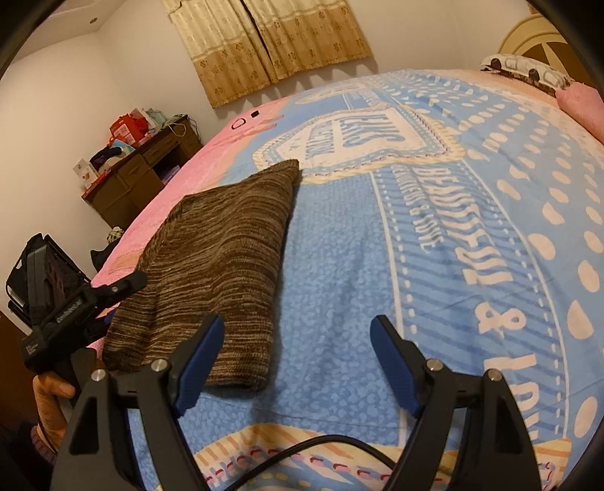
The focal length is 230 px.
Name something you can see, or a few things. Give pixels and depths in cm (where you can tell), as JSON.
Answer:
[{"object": "bed", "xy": [434, 264], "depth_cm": 13.8}, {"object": "dark wooden desk", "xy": [140, 178], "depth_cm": 131.6}, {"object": "black cable", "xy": [327, 438]}]

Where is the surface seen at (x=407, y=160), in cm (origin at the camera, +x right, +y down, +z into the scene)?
(13.2, -11.6, 23.3)

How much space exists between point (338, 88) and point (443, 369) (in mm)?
1002

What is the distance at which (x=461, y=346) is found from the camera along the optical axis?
9.7 centimetres

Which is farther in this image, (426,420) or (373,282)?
(373,282)

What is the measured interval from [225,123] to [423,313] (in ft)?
7.768

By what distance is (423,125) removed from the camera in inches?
11.03

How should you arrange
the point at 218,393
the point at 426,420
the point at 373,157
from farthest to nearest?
the point at 373,157 > the point at 218,393 > the point at 426,420

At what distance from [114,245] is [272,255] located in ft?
5.832

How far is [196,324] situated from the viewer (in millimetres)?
166

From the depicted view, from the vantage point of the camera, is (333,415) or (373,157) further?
(373,157)

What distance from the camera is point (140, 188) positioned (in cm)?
132.1

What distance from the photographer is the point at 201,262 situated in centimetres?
20.3

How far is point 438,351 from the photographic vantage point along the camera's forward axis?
0.340 feet

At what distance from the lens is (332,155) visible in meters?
0.306

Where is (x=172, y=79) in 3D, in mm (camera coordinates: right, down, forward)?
(-1196, -1738, 1493)

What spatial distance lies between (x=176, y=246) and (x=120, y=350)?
0.438ft

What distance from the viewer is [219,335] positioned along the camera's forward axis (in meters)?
0.103
